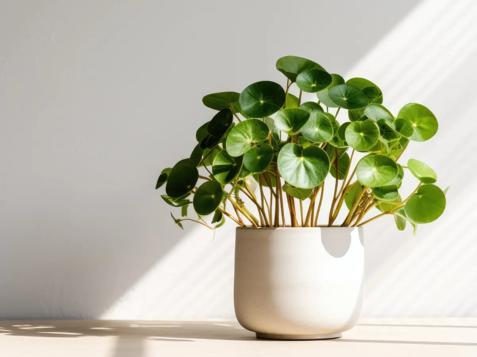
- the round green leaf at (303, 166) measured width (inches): 2
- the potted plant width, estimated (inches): 12
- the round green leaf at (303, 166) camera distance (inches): 30
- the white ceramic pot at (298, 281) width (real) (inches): 6
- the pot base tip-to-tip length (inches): 4
